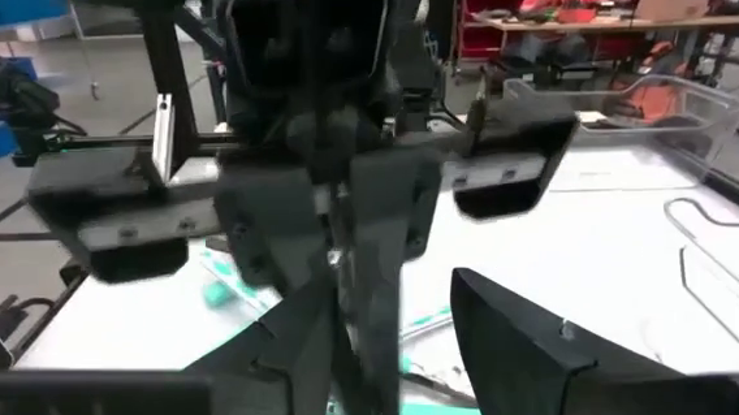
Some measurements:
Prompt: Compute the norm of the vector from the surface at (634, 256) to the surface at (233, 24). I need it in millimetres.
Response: My estimate is 444 mm.

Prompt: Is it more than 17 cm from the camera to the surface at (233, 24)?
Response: No.

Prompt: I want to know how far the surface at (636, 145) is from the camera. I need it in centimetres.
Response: I'd say 65.7 cm.

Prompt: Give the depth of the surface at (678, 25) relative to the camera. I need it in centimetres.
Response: 272.8 cm or so.

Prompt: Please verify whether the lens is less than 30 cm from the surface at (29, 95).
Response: No.

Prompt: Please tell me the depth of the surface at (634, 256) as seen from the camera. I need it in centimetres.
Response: Depth: 42.4 cm.

